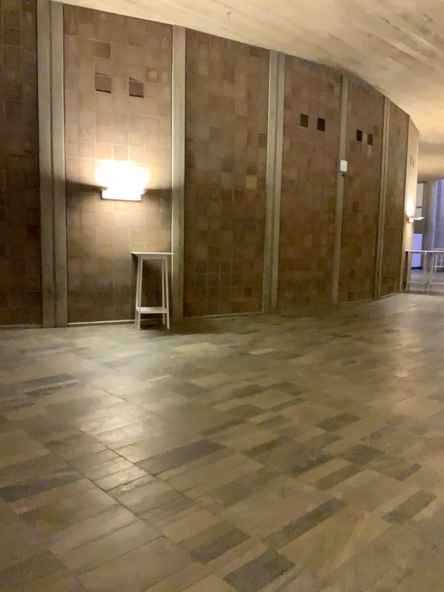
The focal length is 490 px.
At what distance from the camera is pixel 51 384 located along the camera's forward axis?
15.0 feet

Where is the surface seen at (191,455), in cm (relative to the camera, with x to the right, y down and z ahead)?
(-19, 107, 318)

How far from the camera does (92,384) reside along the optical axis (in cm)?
461

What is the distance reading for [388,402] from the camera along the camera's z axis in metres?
4.22

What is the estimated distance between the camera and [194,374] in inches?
196

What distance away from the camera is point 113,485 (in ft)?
9.09

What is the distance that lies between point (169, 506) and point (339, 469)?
110cm

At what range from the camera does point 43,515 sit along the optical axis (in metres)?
2.47

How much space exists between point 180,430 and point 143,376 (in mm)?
1350

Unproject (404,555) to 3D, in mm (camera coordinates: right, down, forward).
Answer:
(824, 1191, 2209)

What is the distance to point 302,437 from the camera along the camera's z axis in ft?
11.5

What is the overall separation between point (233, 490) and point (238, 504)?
0.14 m

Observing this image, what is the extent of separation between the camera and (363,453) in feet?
10.7

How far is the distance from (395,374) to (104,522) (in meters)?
3.48

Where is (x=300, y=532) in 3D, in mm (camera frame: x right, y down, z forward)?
(382, 1165, 2367)

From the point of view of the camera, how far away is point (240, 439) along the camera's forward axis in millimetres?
3451
